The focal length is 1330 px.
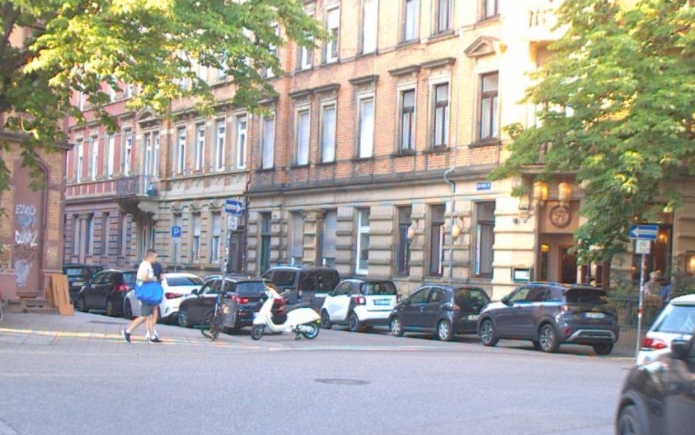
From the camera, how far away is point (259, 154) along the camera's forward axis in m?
53.8

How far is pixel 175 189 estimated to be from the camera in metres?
61.9

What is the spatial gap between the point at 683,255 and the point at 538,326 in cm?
832

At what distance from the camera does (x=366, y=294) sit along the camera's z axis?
39539 millimetres

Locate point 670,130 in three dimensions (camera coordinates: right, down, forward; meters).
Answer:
(6.35, -1.62, 26.65)

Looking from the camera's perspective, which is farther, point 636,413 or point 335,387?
point 335,387

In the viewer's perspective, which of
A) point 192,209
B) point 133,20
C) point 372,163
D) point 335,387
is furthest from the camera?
point 192,209

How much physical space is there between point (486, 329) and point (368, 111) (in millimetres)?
15032

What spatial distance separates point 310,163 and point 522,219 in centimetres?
1347

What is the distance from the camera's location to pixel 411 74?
44.3m

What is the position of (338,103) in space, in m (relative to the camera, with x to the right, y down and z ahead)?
(-0.35, -3.96, 48.74)

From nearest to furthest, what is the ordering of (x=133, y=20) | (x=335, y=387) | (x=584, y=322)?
(x=335, y=387) < (x=133, y=20) < (x=584, y=322)

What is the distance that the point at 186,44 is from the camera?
78.7 ft

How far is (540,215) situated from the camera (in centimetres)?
3855

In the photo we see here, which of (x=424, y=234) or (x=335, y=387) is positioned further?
(x=424, y=234)

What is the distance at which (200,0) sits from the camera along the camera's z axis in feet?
80.9

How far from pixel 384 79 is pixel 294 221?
8160 mm

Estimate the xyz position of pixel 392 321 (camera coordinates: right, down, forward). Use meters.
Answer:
(1.28, 2.81, 37.97)

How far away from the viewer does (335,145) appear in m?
48.7

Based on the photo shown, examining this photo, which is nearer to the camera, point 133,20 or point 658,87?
point 133,20

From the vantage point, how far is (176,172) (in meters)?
62.0

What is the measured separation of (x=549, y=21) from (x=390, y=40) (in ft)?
29.5

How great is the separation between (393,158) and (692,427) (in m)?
36.3
